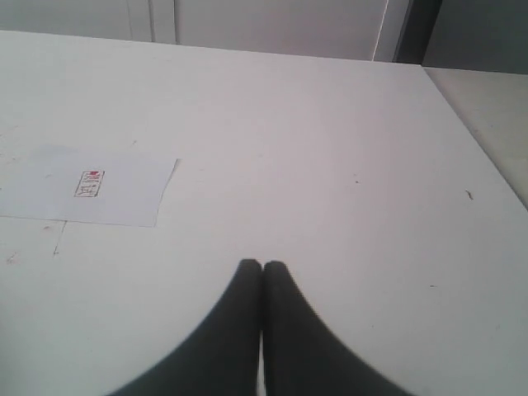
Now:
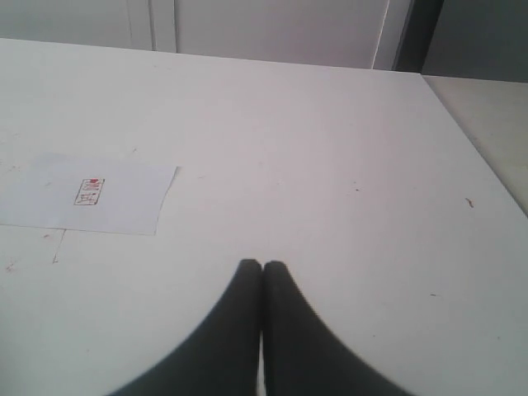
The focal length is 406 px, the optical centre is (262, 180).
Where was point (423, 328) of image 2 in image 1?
[423, 320]
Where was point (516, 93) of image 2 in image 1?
[517, 86]
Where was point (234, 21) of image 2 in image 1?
[234, 12]
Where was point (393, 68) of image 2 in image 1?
[394, 59]
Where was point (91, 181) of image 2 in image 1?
[91, 173]
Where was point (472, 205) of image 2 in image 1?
[471, 197]
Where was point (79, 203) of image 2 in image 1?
[79, 195]
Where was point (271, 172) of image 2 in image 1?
[272, 164]
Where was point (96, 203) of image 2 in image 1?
[96, 195]
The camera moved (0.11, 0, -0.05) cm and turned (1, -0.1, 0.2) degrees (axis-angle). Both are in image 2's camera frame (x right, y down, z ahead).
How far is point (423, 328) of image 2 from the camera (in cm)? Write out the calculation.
Match in image 1: (423, 320)
Lens distortion: small
Corrected for the turn = (423, 320) rotated by (-1, 0.1, -0.2) degrees = (425, 328)
Shift in x = 425 - 423 = 2 px, too small to triangulate
Estimated depth: about 28.8 cm
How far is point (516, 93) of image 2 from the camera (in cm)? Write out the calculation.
Match in image 1: (517, 86)
Lens distortion: small
Corrected for the turn = (517, 86) rotated by (-1, 0.1, -0.2) degrees = (517, 92)
Shift in x = 517 - 516 = 1 px, too small to triangulate
Estimated depth: about 63.5 cm
